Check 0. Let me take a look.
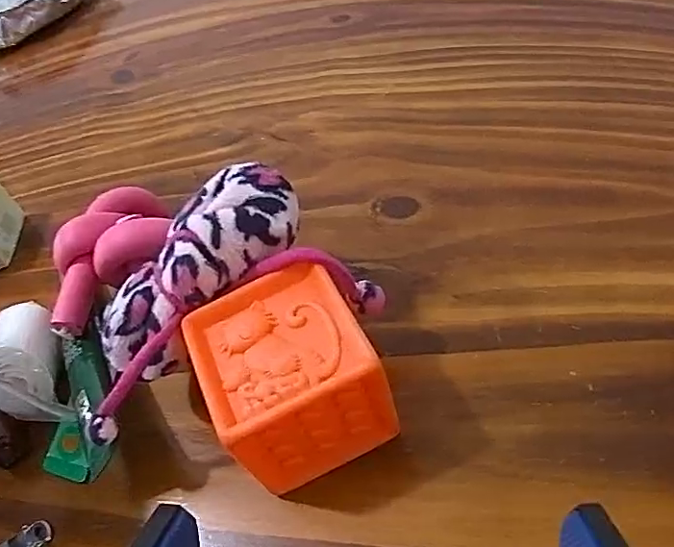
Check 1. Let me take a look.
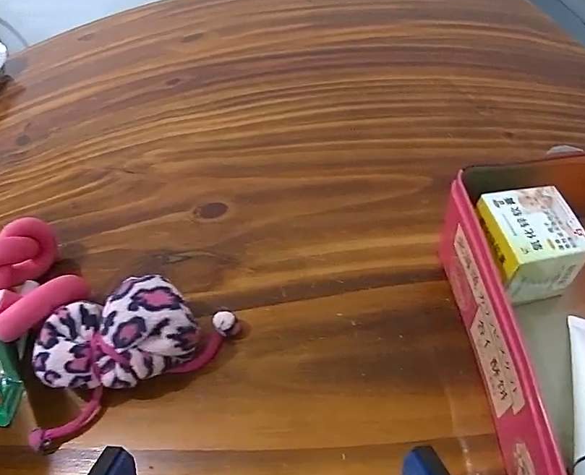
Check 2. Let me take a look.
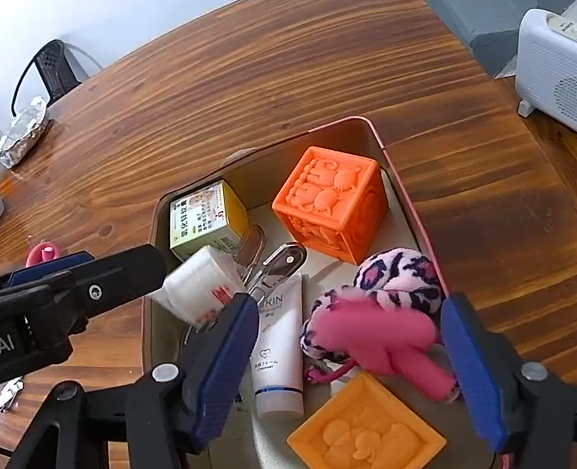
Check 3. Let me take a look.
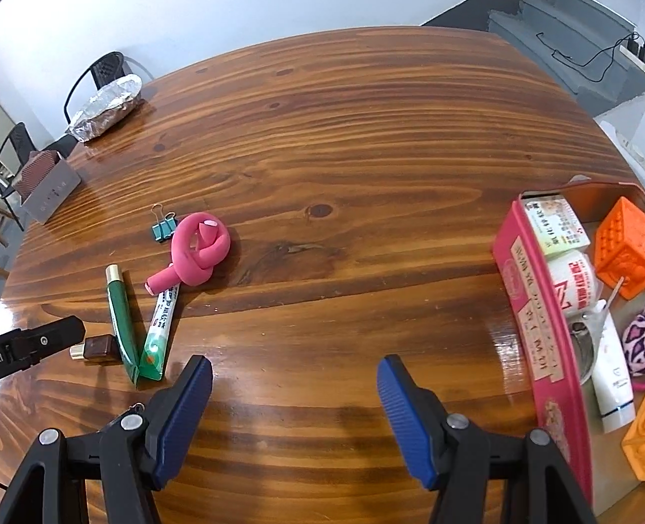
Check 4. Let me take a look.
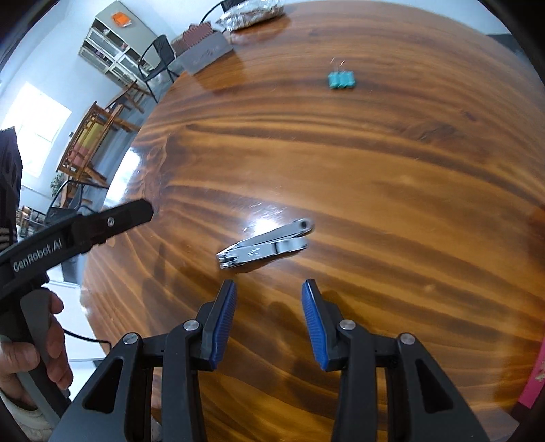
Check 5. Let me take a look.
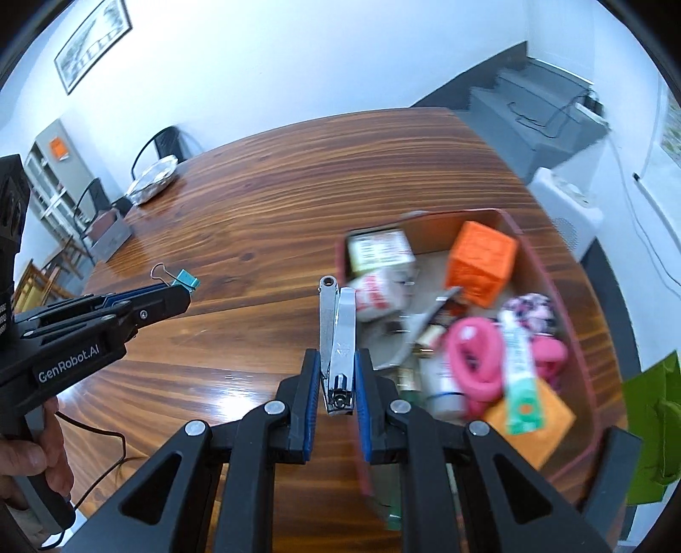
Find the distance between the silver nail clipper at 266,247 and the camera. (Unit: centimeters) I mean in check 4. Around 14.9cm
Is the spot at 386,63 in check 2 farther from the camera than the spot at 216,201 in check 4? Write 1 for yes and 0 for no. 1
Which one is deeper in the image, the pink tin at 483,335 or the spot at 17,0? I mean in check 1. The spot at 17,0
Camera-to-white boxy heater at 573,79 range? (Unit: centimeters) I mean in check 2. Around 43.3cm
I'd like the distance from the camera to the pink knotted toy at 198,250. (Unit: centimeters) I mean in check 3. Around 22.7cm
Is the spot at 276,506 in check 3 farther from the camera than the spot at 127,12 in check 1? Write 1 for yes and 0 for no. 0
